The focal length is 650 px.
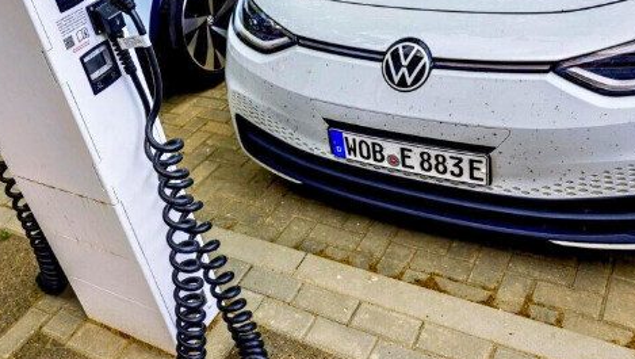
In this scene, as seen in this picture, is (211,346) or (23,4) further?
(211,346)

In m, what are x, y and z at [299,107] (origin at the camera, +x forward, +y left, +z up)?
(2.56, 0.07, 0.29)

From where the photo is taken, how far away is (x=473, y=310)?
2430 mm

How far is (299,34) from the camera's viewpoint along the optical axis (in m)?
2.54

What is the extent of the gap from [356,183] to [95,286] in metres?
1.09

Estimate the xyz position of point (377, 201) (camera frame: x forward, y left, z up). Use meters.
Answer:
(2.65, -0.24, -0.09)

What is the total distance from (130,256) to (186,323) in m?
0.32

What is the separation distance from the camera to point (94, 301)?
2.54m

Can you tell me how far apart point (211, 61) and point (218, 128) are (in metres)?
0.53

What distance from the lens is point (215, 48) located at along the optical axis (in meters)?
4.10

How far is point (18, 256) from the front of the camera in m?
3.09

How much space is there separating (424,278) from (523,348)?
0.51 m

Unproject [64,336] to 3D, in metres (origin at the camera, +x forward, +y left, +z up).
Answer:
(2.59, 1.01, -0.63)

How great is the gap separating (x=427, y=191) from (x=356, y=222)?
1.91ft

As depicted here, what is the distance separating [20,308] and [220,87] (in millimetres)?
1990

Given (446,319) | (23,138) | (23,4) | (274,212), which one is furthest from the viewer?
(274,212)

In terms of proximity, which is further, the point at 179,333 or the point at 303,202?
the point at 303,202

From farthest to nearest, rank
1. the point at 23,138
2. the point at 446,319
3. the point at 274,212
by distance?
the point at 274,212
the point at 446,319
the point at 23,138

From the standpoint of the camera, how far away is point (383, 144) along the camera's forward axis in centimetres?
242

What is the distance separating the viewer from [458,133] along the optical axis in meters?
2.25

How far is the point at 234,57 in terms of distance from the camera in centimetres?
284

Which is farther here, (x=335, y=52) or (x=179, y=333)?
(x=335, y=52)

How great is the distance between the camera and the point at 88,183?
6.53ft
